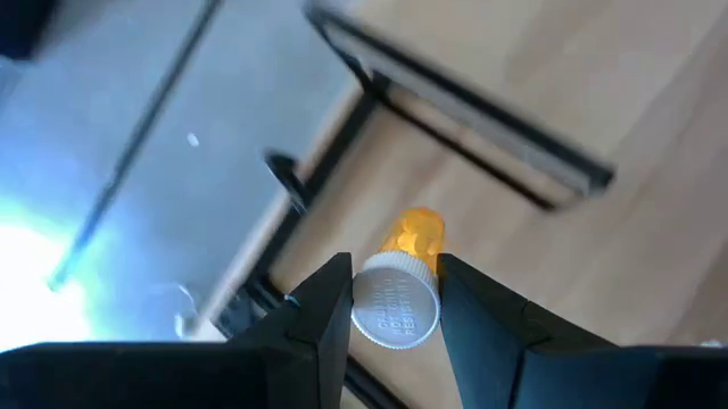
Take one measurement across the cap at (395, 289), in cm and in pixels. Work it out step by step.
True size ≈ 2.7 cm
Opposite edges: (395, 251), (395, 348)
Apparent size = 348 - 251 = 97 px
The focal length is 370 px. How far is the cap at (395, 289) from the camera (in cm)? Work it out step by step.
Depth = focal length · true size / apparent size = 370 · 2.7 / 97 = 10.3 cm
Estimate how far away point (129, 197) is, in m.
1.70
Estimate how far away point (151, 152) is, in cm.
166.8
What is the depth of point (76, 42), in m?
1.89
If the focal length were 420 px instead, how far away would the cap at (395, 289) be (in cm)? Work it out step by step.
Depth = focal length · true size / apparent size = 420 · 2.7 / 97 = 11.7 cm
